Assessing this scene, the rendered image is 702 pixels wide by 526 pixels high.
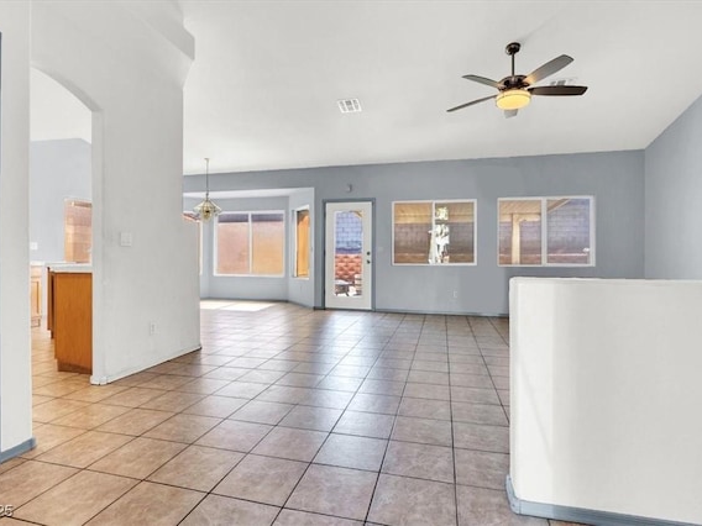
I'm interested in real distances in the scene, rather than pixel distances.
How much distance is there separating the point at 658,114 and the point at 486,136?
81.8 inches

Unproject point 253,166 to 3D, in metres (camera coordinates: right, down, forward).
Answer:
(-1.93, -1.92, 8.06)

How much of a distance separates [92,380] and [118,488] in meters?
1.75

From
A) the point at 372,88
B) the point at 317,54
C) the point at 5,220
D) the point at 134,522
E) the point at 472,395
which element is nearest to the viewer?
the point at 134,522

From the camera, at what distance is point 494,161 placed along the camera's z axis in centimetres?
735

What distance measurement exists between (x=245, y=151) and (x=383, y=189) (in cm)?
261

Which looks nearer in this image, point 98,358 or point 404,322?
point 98,358

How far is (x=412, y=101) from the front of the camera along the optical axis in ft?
16.4

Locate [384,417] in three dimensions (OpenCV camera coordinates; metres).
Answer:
(0.21, 0.97, 2.57)

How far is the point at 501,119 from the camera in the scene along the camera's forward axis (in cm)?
557

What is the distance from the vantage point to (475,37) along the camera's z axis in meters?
3.58

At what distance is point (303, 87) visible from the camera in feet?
15.1

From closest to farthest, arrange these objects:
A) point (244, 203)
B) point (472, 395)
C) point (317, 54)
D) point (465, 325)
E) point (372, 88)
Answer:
point (472, 395) < point (317, 54) < point (372, 88) < point (465, 325) < point (244, 203)

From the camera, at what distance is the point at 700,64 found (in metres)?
4.08

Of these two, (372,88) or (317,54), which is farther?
(372,88)

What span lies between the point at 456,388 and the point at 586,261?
5224 mm

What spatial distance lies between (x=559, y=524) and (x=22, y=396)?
253 centimetres

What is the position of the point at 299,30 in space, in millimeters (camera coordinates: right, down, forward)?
(-441, -1989, 3489)

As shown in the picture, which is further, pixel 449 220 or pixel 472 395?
pixel 449 220

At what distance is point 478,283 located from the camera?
7.40 m

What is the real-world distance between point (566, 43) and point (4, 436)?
4874mm

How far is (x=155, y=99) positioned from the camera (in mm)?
3665

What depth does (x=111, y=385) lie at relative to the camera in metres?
3.08
